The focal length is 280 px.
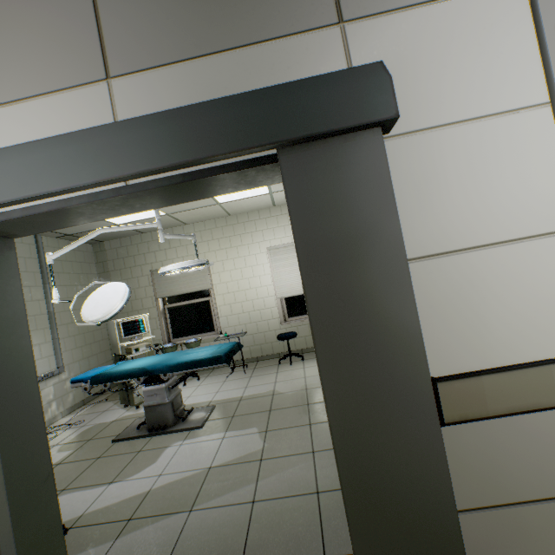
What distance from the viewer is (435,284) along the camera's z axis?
3.61ft

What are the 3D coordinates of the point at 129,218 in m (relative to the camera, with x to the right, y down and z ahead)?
(-2.73, -1.08, 5.12)

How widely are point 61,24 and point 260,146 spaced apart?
3.56 ft

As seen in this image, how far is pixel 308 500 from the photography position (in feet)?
6.72

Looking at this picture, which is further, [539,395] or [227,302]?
[227,302]

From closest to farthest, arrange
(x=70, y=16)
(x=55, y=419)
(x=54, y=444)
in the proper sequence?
(x=70, y=16), (x=54, y=444), (x=55, y=419)

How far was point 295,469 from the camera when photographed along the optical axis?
2410 mm

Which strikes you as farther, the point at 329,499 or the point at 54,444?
the point at 54,444

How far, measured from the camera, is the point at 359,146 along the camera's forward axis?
105cm

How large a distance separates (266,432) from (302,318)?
10.7 feet

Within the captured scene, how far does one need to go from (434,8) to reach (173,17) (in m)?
1.07

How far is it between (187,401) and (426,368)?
14.2 feet

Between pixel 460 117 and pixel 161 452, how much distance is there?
3.85 metres

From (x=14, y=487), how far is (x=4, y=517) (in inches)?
3.9

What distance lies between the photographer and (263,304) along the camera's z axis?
616 cm

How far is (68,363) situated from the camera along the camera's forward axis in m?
5.20

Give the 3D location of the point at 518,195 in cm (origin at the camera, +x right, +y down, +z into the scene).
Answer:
(94, -32, 108)

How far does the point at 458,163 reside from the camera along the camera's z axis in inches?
43.3

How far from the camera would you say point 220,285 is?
622 cm

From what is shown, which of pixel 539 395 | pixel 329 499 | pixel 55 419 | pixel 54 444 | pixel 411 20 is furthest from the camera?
pixel 55 419

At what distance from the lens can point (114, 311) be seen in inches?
129

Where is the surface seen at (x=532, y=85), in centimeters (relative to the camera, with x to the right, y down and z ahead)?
(100, -75, 108)

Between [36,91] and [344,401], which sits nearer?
[344,401]
